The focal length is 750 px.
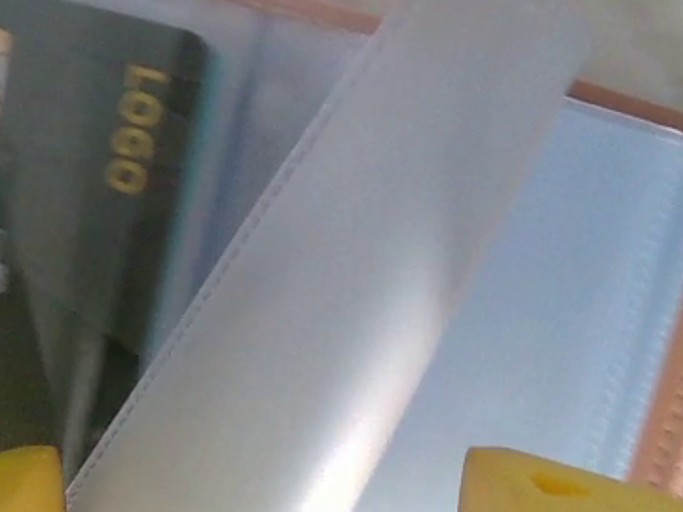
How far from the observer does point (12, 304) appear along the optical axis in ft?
0.290

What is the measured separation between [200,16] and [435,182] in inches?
1.52

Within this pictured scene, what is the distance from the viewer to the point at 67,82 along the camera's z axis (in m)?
0.086

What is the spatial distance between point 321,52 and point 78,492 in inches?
2.55

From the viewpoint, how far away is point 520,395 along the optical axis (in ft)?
0.394

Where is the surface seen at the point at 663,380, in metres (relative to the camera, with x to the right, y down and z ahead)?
(0.051, 0.020, 0.126)

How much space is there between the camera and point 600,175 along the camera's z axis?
117 mm

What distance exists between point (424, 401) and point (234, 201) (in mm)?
44

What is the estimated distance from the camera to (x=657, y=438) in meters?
0.128

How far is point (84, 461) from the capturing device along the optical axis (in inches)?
3.76

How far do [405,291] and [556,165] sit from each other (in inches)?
1.61

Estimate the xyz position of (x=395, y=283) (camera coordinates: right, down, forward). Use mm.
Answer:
(6, 3, 86)

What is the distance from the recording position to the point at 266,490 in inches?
3.34

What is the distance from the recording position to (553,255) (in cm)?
11.6

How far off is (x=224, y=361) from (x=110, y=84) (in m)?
0.036

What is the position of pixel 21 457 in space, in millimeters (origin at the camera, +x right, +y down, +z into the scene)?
(-37, 23, 83)

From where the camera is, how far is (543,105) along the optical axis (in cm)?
9.2

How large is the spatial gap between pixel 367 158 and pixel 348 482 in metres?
0.038
